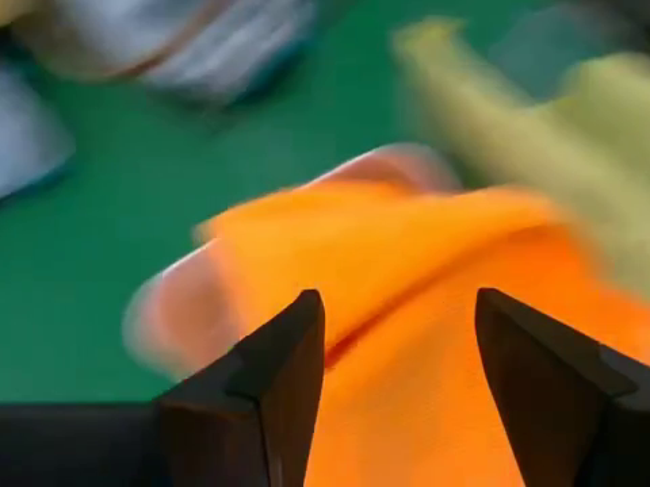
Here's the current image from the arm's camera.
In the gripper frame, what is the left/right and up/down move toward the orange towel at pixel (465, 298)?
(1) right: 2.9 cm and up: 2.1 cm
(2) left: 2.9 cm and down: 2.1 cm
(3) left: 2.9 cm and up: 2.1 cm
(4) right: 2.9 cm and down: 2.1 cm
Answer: 4
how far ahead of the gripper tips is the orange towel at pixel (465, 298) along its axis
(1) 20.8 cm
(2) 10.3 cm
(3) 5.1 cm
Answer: 3
